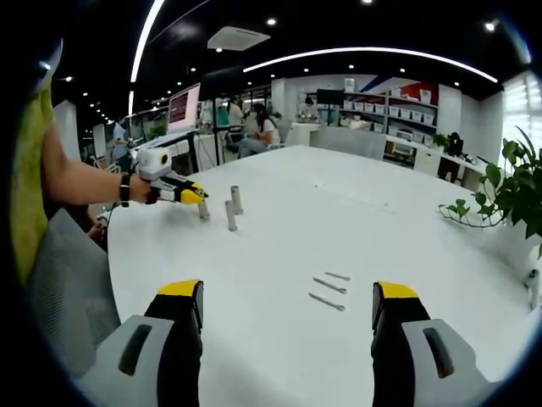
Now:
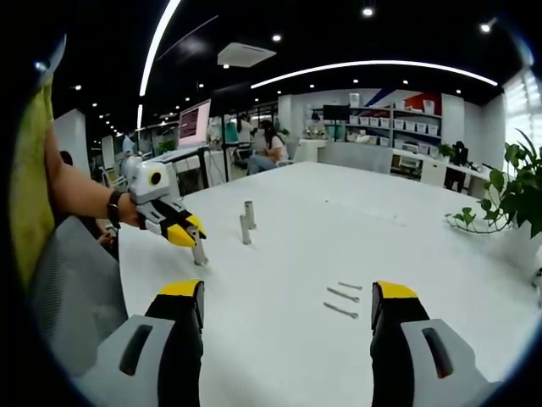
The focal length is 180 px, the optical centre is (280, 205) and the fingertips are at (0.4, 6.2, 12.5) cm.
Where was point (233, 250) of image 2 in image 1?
[219, 237]
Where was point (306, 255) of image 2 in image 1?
[294, 242]
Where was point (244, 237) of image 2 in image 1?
[230, 223]
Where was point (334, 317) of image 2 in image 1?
[321, 309]
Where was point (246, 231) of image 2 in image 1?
[231, 216]
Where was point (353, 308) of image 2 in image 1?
[339, 299]
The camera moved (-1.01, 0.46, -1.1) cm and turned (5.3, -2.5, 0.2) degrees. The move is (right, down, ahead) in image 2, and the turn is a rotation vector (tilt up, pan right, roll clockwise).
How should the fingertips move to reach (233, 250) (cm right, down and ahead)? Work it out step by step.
In image 1: (219, 237)
Lens distortion: small
Corrected for the turn = (219, 237) rotated by (-5.3, 2.5, -0.2) degrees = (227, 254)
Parallax in x = 227 − 233 = -6 px, too small to triangulate
Estimated depth ≈ 34.4 cm
Right of the camera ≈ -9.5 cm
Down from the camera ≈ 9.0 cm
Offset = (right, down, depth) − fingertips = (-9.5, 9.0, 34.4) − (0.4, 6.2, 12.5) = (-9.9, 2.8, 21.9) cm
Between the fingers? no
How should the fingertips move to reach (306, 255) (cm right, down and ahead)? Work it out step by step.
In image 1: (294, 242)
Lens distortion: small
Corrected for the turn = (294, 242) rotated by (-5.3, 2.5, -0.2) degrees = (303, 260)
Parallax in y = 260 − 255 = 5 px, too small to triangulate
Estimated depth ≈ 32.4 cm
Right of the camera ≈ 4.9 cm
Down from the camera ≈ 9.3 cm
Offset = (right, down, depth) − fingertips = (4.9, 9.3, 32.4) − (0.4, 6.2, 12.5) = (4.5, 3.1, 19.9) cm
Between the fingers? no
